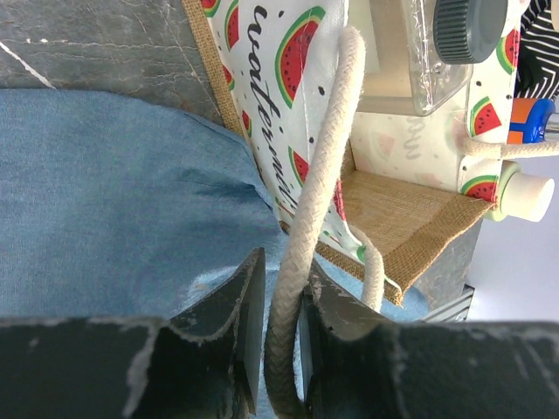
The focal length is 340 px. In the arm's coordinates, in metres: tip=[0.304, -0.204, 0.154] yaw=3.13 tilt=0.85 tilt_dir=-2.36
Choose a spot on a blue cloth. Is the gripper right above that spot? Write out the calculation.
Blue cloth: pixel (106, 193)
Where the gripper would land: (172, 195)
Offset right in the image ≈ -0.040 m
Offset up in the image ≈ 0.007 m
Image right, in the arm's axes = (cos(yaw), sin(yaw)) = (cos(3.13), sin(3.13)) = (-1.000, 0.012)
Image up, in the arm's axes = (-sin(yaw), cos(yaw)) = (-0.012, -1.000)
Move = offset right × image right + offset up × image up = -0.040 × (-1.000, 0.012) + 0.007 × (-0.012, -1.000) = (0.040, -0.007) m
New position = tip + move = (0.304, -0.204) + (0.040, -0.007) = (0.344, -0.211) m
Length of the move = √(0.040² + (-0.007)²) = 0.041 m
Lined up (within 0.02 m)? 0.041 ≥ 0.02, so no
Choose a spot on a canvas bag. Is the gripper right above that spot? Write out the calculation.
Canvas bag: pixel (410, 205)
Where the gripper would land: (172, 195)
Offset right in the image ≈ 0.176 m
Offset up in the image ≈ -0.024 m
Image right, in the arm's axes = (cos(yaw), sin(yaw)) = (cos(3.13), sin(3.13)) = (-1.000, 0.012)
Image up, in the arm's axes = (-sin(yaw), cos(yaw)) = (-0.012, -1.000)
Move = offset right × image right + offset up × image up = 0.176 × (-1.000, 0.012) + (-0.024) × (-0.012, -1.000) = (-0.176, 0.026) m
New position = tip + move = (0.304, -0.204) + (-0.176, 0.026) = (0.128, -0.178) m
Length of the move = √((-0.176)² + 0.026²) = 0.178 m
Lined up (within 0.02 m)? 0.178 ≥ 0.02, so no
